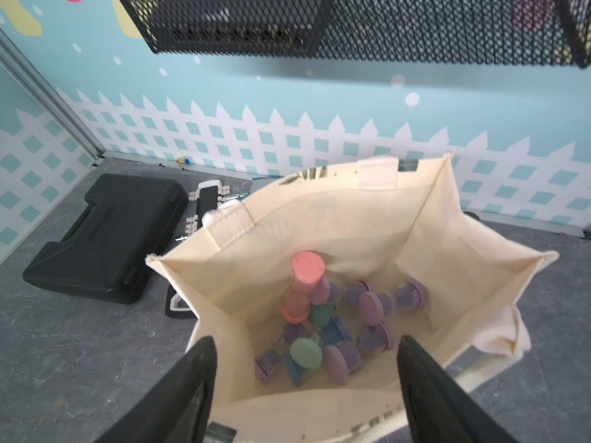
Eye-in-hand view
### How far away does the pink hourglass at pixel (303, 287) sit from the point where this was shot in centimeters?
Roughly 32.8 cm.

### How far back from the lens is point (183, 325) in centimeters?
About 43.3 cm from the camera.

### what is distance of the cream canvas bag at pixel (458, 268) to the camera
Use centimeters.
Depth: 24.3 cm.

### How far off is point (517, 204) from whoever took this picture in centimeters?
Somewhere near 46.5 cm.

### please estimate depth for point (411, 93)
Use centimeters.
Point (411, 93) sits about 37.4 cm away.

